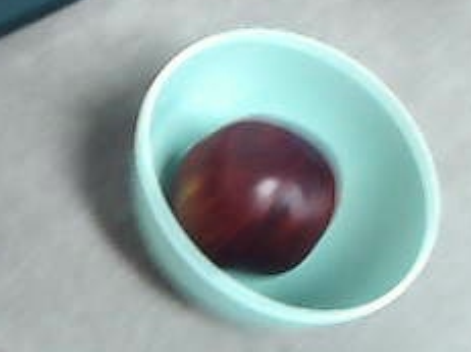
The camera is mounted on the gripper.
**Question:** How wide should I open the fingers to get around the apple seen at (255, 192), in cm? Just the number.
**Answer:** 5.9

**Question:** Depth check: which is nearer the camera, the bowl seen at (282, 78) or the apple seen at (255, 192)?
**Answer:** apple

